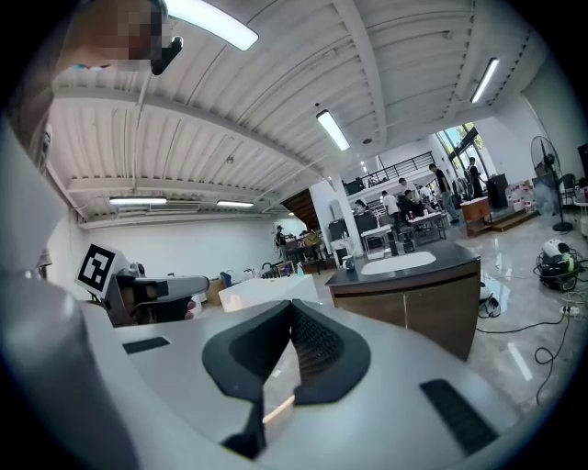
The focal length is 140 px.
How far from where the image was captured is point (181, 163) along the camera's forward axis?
76.34 inches

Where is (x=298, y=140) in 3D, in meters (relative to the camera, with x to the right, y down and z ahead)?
(0.080, -1.797, 2.419)

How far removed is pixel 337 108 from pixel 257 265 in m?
5.293

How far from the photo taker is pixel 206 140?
1.722 m

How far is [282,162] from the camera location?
120.46 inches

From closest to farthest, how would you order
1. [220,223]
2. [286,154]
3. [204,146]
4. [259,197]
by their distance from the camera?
[204,146] < [286,154] < [259,197] < [220,223]

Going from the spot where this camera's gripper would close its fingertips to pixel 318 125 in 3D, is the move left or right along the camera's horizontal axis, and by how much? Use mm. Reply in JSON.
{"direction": "right", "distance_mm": 439}

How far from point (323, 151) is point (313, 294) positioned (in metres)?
3.043

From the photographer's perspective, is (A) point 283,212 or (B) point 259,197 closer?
(B) point 259,197

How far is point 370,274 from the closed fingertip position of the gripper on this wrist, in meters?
0.737

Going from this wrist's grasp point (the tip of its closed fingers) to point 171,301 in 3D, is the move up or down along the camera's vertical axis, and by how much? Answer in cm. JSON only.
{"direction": "down", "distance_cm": 4.7}

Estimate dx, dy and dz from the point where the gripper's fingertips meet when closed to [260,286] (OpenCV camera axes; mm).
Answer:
(-475, 725, 1779)

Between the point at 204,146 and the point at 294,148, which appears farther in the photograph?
the point at 294,148

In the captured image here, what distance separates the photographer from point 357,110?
1.800 metres

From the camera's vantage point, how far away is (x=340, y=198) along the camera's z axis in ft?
11.984

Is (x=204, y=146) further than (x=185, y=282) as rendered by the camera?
Yes

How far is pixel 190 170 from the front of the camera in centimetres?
219.8

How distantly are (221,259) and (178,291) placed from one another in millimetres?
4903

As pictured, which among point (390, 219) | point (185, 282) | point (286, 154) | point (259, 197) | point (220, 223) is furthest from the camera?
point (220, 223)

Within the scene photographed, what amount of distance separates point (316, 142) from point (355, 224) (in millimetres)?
2224

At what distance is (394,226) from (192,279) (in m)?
4.399

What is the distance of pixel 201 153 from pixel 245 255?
3837 millimetres

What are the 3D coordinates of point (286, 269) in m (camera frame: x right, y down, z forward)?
(-0.119, 0.554, 2.047)

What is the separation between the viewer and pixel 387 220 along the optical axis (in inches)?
132.64

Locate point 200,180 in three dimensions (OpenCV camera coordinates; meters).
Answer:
(-2.077, -1.169, 2.643)

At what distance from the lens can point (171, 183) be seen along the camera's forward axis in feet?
7.193

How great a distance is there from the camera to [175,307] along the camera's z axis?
0.153 meters
